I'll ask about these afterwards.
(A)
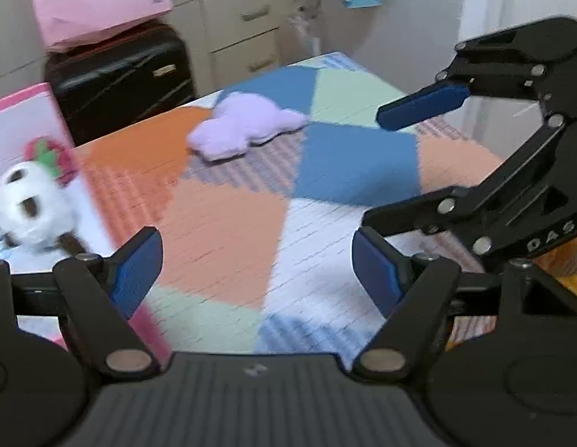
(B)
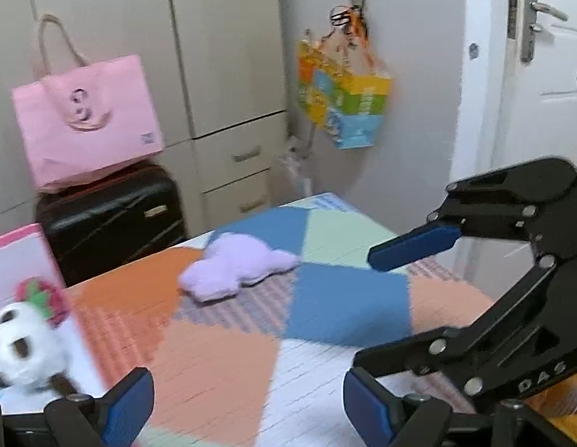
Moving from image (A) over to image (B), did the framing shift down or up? up
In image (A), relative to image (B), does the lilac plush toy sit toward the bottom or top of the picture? top
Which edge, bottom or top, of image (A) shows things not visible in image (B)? bottom
